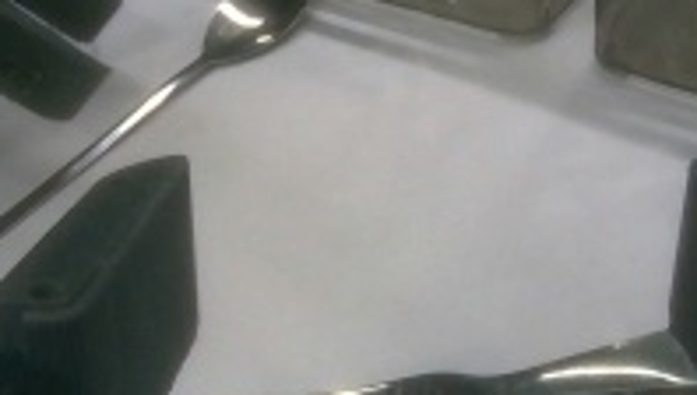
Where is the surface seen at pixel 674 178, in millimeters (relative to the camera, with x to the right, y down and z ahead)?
(88, -5, 205)

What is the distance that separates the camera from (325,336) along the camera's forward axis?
19.3 centimetres

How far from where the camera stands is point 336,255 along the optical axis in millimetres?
211

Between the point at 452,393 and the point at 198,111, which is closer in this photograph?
the point at 452,393

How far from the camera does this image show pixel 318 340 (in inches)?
7.57

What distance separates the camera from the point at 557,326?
0.18 m

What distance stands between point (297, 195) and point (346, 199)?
0.61 inches

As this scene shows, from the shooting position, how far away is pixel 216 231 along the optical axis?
226mm

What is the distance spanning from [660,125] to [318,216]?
10.3 centimetres

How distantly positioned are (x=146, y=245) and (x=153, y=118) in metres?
0.20

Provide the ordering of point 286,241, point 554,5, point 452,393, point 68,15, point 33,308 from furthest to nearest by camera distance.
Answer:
point 68,15 > point 554,5 > point 286,241 > point 452,393 > point 33,308

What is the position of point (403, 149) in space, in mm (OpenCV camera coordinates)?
(17, -15, 234)

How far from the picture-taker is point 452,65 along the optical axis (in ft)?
0.85

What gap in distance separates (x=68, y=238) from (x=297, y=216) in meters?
0.15

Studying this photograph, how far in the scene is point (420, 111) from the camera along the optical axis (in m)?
0.25

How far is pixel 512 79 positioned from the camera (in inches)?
9.77

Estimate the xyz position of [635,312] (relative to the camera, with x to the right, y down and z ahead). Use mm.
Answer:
(68, 27, 180)

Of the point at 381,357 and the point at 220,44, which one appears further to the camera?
the point at 220,44

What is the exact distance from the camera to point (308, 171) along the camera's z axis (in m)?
0.24

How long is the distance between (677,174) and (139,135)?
0.17 meters

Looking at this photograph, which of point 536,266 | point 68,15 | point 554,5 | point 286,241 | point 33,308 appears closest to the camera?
point 33,308

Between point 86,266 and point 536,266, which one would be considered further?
point 536,266

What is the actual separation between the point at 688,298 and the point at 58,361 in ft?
0.24
